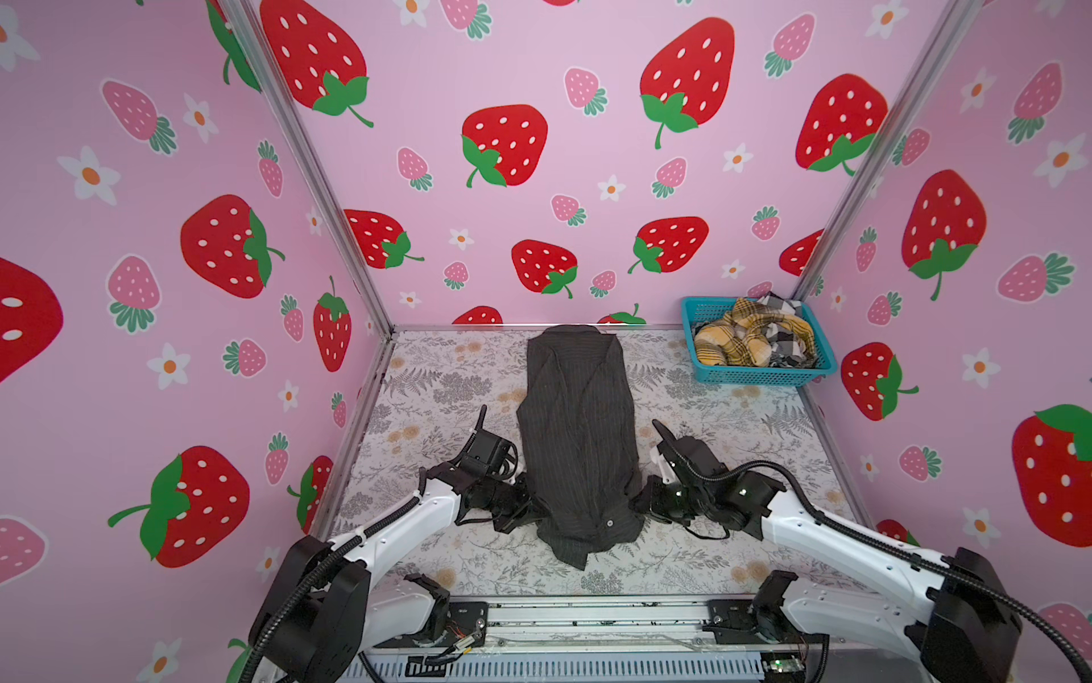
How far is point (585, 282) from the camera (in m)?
1.155
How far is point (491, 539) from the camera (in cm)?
85.7
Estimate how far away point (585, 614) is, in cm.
77.6
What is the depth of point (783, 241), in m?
1.060
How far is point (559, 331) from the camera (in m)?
1.195
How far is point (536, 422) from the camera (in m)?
1.020
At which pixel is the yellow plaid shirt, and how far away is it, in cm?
(770, 329), 107.3 cm
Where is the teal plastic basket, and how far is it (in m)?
(824, 365), 1.042 m
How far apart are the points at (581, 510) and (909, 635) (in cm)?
53.6
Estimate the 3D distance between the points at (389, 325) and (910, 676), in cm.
139.9
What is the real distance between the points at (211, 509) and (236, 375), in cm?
21.5
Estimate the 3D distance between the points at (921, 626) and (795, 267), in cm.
87.7
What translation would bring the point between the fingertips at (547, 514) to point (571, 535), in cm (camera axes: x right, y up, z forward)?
4.6, -5.3, 2.8
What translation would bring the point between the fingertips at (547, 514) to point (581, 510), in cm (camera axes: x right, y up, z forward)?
6.9, -1.1, 5.5
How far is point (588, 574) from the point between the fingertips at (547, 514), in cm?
14.0
